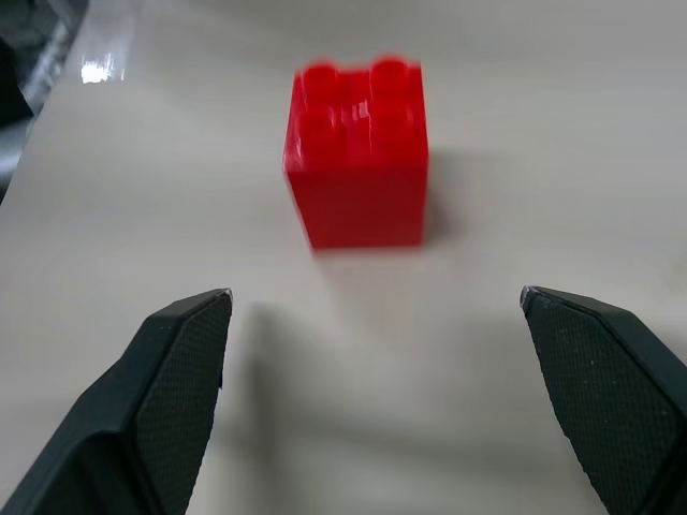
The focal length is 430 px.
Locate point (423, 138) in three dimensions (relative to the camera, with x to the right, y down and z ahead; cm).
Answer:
(1.7, -2.4, 8.8)

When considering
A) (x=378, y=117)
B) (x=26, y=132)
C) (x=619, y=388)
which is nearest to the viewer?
(x=619, y=388)

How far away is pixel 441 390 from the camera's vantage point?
3.63 inches

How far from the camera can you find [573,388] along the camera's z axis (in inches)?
3.06

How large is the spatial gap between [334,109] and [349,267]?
0.132ft

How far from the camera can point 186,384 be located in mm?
71

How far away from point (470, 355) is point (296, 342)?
0.041 m

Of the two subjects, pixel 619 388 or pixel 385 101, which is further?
pixel 385 101

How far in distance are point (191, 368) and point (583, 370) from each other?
0.069 m

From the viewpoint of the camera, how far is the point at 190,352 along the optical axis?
0.074m

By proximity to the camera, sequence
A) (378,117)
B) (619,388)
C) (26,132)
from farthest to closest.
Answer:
(26,132) → (378,117) → (619,388)

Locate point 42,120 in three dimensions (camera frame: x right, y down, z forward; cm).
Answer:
(-11.0, -5.1, 15.7)

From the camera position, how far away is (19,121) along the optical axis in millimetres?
157

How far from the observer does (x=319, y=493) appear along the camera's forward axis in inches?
3.38

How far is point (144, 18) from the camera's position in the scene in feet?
0.600

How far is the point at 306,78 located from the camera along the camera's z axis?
9.5cm

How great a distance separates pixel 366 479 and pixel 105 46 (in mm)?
191

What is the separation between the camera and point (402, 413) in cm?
9.2

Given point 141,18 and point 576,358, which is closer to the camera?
point 576,358

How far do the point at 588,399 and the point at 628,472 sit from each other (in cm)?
1.2

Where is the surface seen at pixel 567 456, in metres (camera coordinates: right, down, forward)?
(0.043, 0.038, 0.081)

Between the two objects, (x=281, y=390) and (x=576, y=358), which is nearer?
(x=576, y=358)

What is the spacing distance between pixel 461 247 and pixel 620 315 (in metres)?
0.043
